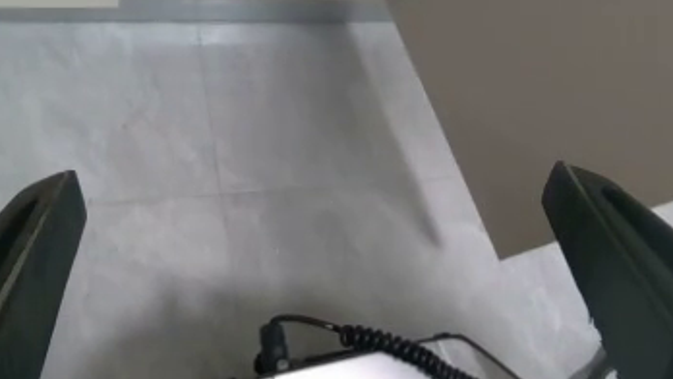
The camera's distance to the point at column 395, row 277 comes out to 89.5 centimetres.
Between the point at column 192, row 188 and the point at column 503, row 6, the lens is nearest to the point at column 503, row 6.
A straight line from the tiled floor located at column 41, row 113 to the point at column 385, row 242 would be 49.9 centimetres long.
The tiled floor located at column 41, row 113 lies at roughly 78.0 centimetres from the camera.
